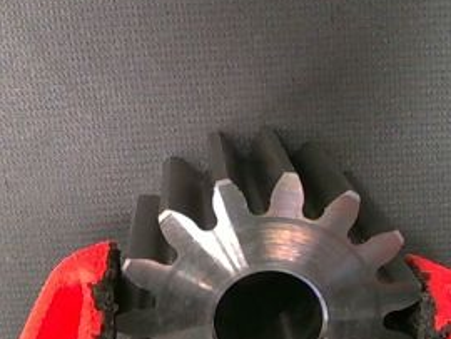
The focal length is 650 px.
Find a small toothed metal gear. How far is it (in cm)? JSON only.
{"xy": [261, 319], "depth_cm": 8.7}
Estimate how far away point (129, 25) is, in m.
0.100
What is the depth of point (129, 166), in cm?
10.5
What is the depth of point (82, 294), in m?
0.088
